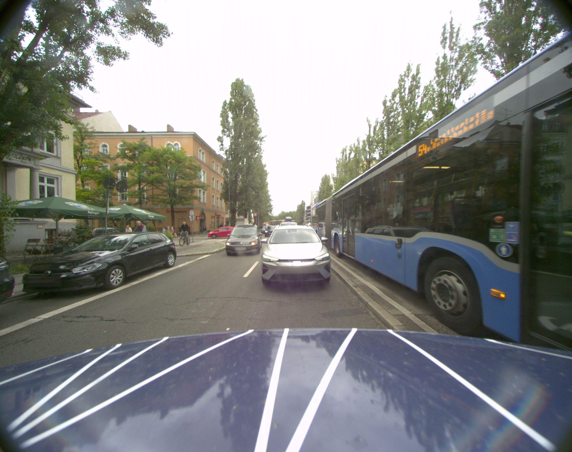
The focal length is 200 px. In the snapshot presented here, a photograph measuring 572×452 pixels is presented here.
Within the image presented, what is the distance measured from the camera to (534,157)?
312 centimetres

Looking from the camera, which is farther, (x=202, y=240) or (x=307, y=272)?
(x=202, y=240)

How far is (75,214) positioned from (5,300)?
7.00 meters

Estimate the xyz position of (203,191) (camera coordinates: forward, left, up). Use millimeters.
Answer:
(37124, 15438, 6819)

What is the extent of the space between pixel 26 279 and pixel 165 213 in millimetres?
32833

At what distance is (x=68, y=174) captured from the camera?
14671 millimetres

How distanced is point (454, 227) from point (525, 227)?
5.13 ft

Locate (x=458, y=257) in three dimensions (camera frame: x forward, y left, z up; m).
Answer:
(2.34, -1.99, -0.34)

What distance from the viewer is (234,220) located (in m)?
35.5

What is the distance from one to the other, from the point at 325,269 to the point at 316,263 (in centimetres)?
31

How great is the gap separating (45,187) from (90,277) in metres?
14.9

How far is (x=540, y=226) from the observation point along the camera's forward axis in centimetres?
287

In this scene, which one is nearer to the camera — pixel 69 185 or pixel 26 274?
pixel 26 274

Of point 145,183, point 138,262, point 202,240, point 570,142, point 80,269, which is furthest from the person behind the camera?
point 145,183

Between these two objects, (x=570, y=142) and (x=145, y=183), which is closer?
(x=570, y=142)

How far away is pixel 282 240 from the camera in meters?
6.95

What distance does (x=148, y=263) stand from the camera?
6389 mm

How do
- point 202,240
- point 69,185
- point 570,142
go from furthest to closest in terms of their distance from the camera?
point 202,240, point 69,185, point 570,142

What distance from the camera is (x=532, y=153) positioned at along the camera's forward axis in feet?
10.1

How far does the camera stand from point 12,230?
21.7 feet

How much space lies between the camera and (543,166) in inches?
125

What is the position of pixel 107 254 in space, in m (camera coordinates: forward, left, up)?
(5.51, 4.93, -0.71)

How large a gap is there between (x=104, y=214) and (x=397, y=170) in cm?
1245
